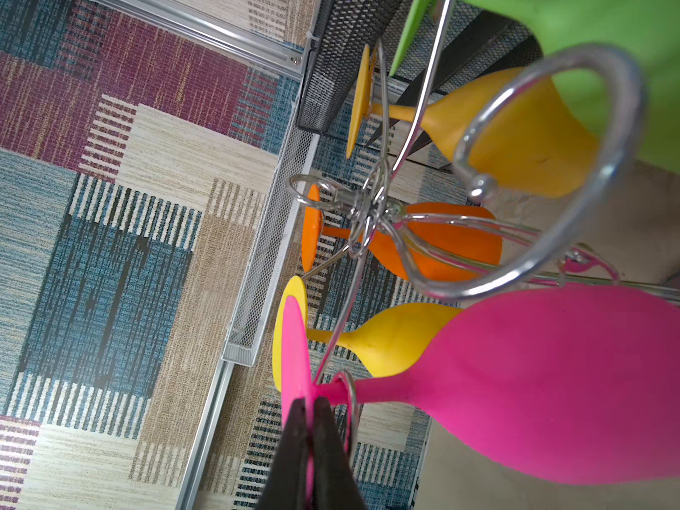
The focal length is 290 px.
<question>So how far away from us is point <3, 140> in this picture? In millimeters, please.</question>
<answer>approximately 408 mm</answer>
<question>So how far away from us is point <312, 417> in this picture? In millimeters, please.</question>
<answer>approximately 82 mm</answer>
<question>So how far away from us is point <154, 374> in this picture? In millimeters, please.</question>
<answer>approximately 481 mm</answer>
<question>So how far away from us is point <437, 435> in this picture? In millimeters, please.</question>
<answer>approximately 532 mm</answer>
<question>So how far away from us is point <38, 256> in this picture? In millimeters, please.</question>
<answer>approximately 424 mm</answer>
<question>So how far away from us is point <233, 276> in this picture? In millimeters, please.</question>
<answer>approximately 520 mm</answer>
